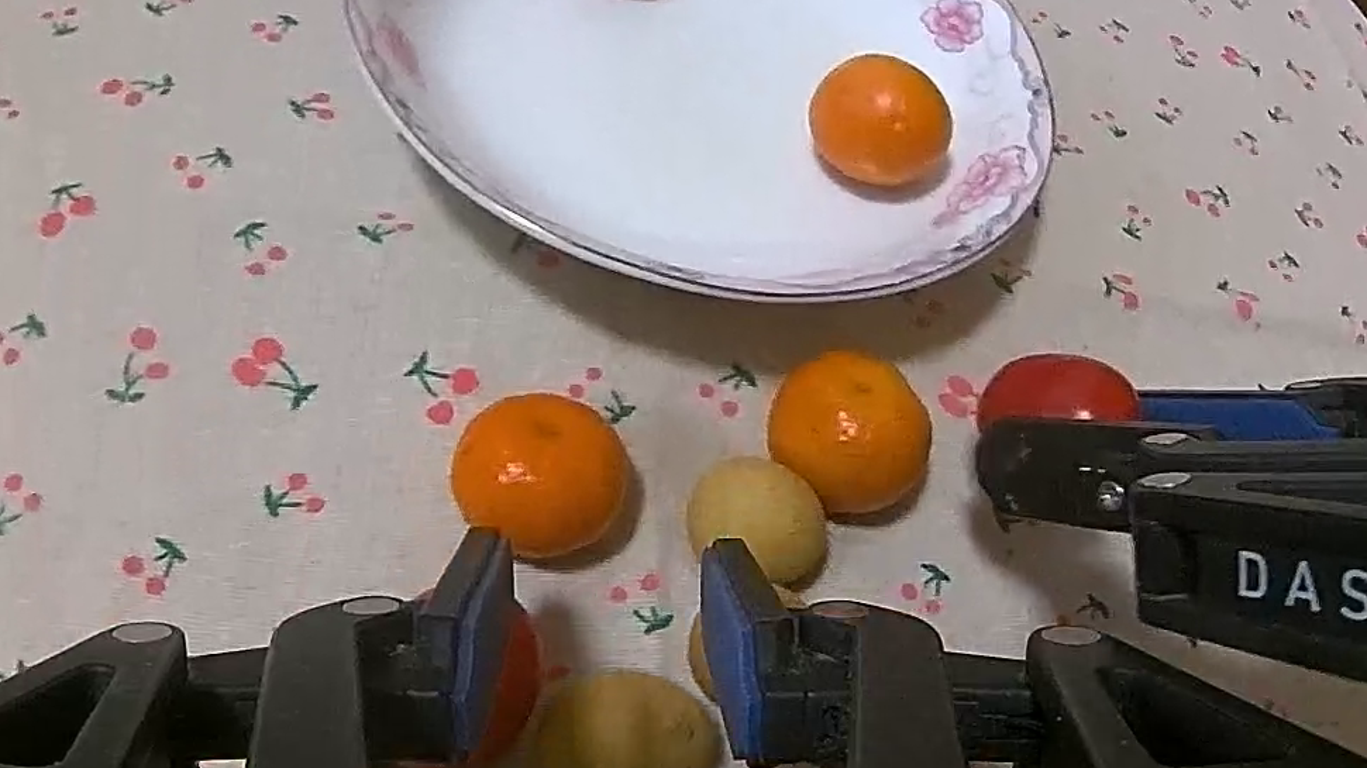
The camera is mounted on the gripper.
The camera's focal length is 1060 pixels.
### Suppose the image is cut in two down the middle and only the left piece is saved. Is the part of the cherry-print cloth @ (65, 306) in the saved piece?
yes

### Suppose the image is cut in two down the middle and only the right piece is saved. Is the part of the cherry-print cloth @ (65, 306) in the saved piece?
no

